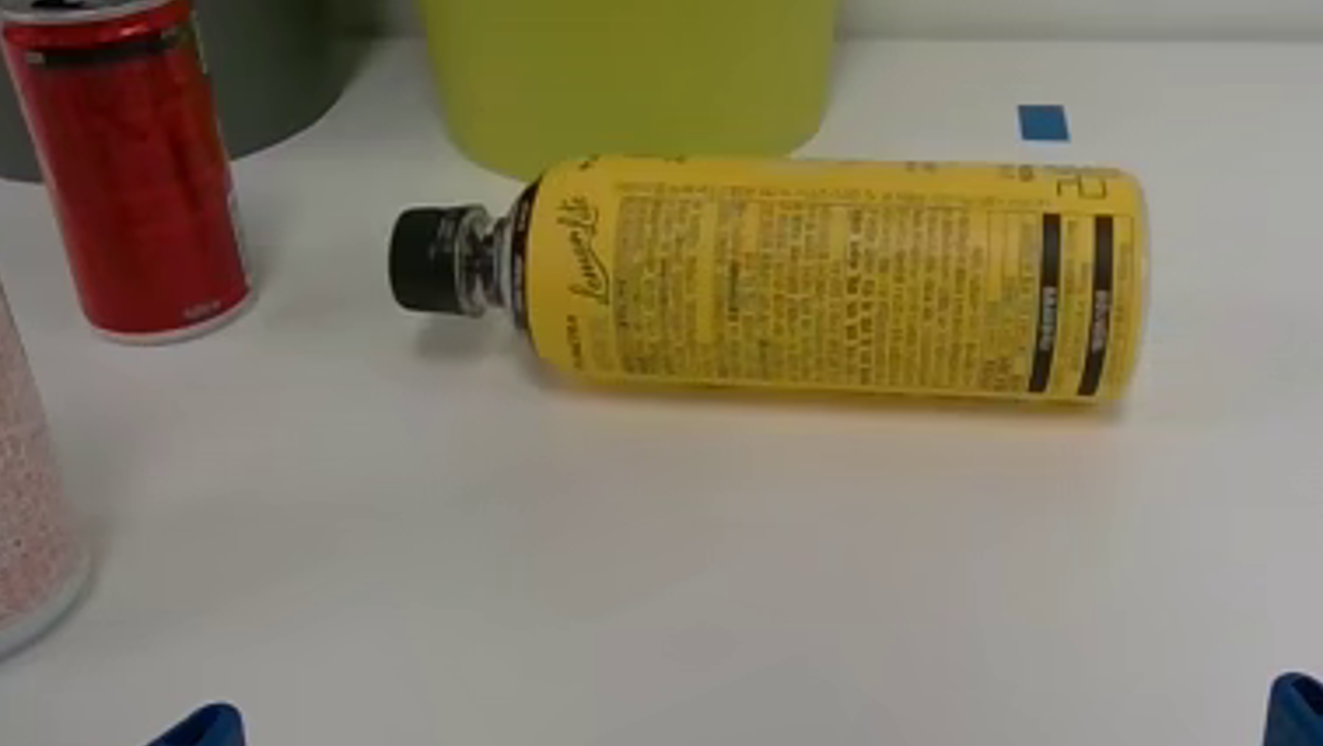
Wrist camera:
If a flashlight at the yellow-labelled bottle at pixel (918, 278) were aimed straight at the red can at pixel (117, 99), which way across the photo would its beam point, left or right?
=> left
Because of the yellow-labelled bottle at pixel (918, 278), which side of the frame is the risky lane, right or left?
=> right
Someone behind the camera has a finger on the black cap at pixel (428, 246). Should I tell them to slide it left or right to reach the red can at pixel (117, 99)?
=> left
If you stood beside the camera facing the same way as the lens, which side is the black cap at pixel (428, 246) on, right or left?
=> left
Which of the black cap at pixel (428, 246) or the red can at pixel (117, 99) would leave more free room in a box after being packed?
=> the black cap
